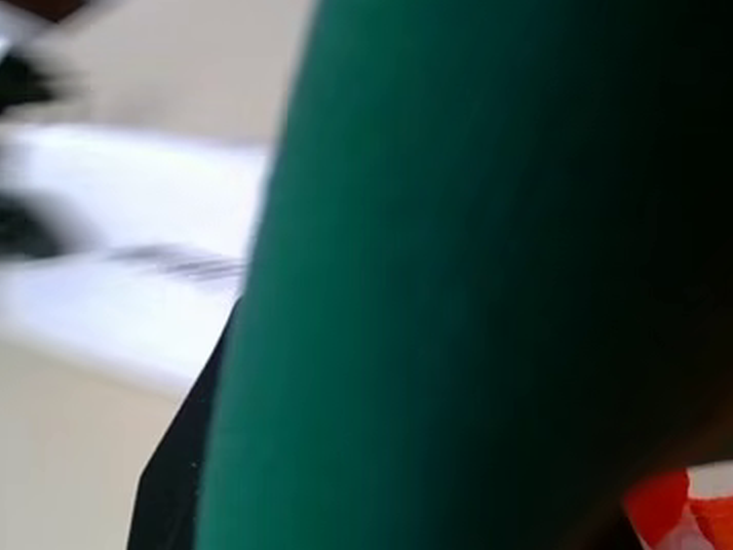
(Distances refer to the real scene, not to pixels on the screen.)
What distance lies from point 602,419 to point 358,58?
1.22 inches

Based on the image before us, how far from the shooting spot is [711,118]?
5.5cm

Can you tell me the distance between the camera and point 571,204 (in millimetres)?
53

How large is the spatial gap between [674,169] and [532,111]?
1.0 centimetres

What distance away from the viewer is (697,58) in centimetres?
5.4

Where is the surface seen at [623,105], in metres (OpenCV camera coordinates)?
(0.016, -0.011, 0.053)

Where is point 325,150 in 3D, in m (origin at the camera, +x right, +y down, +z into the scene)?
(-0.003, -0.009, 0.056)

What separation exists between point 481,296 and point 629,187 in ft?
0.039

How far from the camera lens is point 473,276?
54 millimetres

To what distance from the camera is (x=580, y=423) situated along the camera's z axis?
0.194 feet

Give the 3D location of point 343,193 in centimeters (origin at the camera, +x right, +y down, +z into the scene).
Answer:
(-0.2, -0.6, 5.5)

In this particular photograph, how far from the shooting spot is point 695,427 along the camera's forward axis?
0.075 m

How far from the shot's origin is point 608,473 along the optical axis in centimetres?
6.6

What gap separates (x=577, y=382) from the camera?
0.058 metres

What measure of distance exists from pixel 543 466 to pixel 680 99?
0.087 feet

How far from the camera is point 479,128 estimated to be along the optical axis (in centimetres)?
5.2
